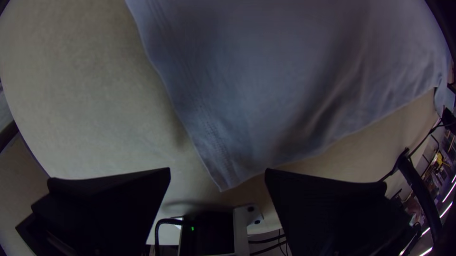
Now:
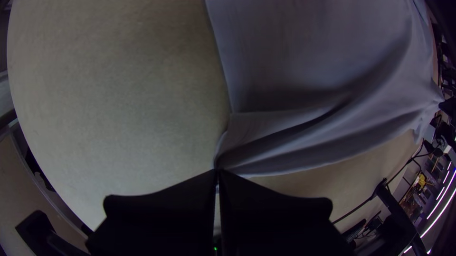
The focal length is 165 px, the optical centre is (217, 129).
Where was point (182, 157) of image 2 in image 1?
[113, 112]
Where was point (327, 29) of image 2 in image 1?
out of view
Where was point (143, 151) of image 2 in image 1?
[84, 113]
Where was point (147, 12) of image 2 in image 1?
out of view
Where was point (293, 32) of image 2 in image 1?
out of view
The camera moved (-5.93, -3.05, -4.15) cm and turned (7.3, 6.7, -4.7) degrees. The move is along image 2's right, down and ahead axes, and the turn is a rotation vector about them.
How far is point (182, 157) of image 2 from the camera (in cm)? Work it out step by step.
In image 1: (113, 112)
Lens distortion: too large to triangulate
Depth ≈ 13.9 cm
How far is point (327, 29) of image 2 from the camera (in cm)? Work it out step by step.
In image 1: out of view, so can't triangulate
Depth ≈ 9.6 cm
